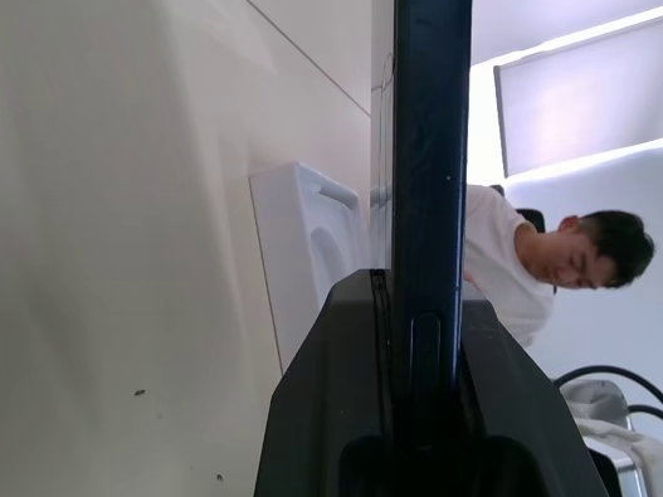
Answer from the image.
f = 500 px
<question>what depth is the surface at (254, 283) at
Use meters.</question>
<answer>0.217 m.</answer>
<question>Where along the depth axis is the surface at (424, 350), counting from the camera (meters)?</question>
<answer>0.063 m.</answer>
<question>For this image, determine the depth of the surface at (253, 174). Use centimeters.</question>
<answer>23.6 cm.</answer>
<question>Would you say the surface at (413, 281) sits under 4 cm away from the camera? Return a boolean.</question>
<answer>False</answer>
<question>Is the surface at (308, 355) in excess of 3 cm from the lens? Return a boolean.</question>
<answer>True</answer>
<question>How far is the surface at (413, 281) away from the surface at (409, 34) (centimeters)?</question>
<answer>3.1 cm.</answer>
